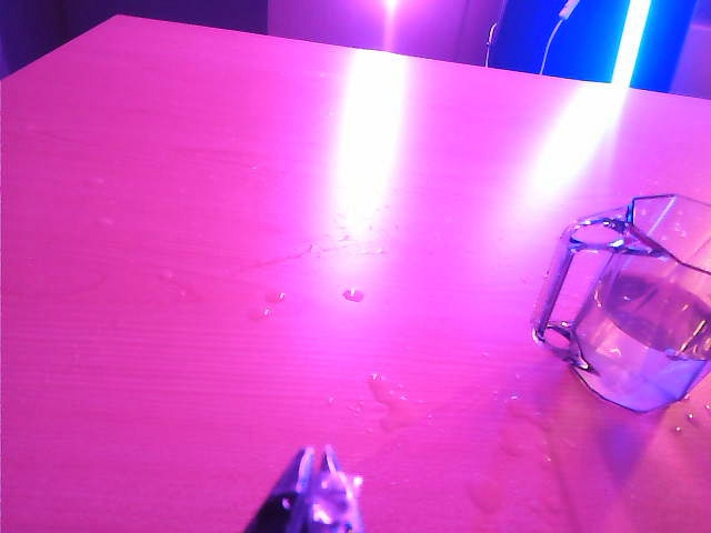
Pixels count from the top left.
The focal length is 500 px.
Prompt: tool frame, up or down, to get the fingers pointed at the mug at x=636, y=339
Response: down

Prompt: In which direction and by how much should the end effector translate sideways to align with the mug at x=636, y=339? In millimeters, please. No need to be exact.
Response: right by 146 millimetres

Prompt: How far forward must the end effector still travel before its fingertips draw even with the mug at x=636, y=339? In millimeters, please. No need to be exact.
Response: 145 millimetres

